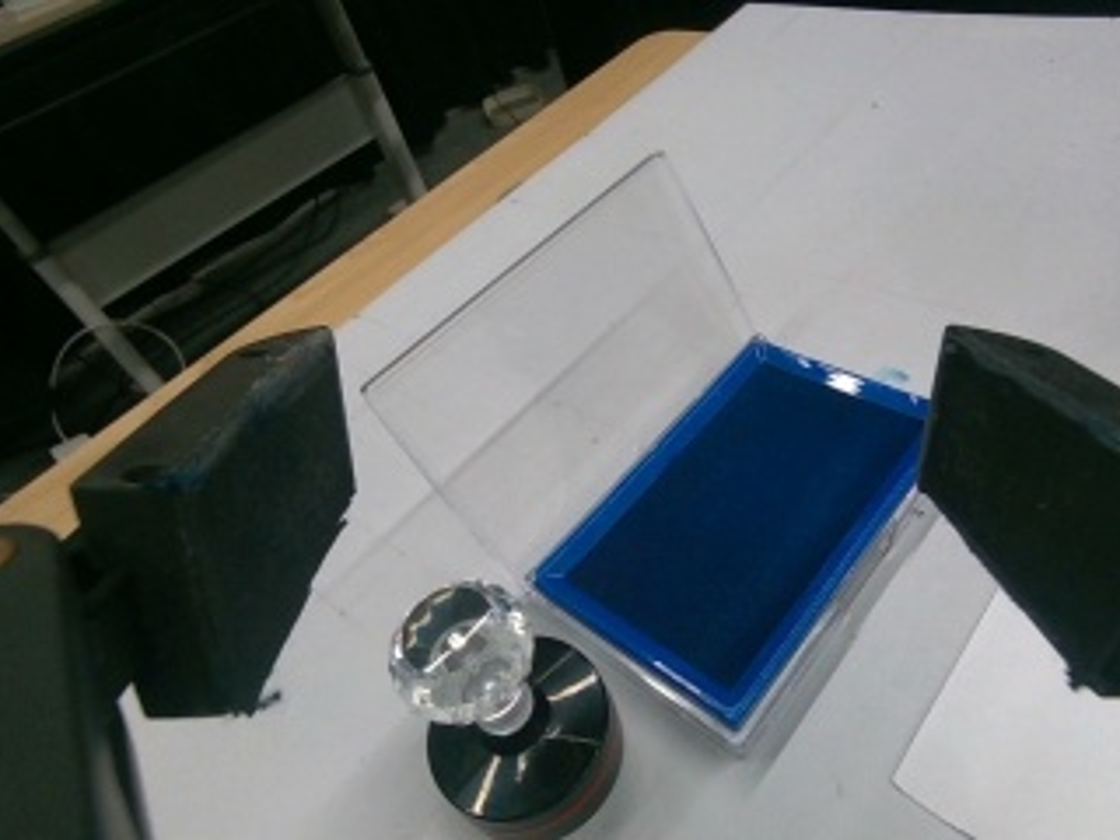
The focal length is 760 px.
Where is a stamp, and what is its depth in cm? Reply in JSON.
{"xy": [495, 698], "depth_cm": 17.3}
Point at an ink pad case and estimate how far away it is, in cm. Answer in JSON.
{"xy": [743, 526], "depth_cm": 24.6}
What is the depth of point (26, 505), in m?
0.40
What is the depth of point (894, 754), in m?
0.20
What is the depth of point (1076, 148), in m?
0.37
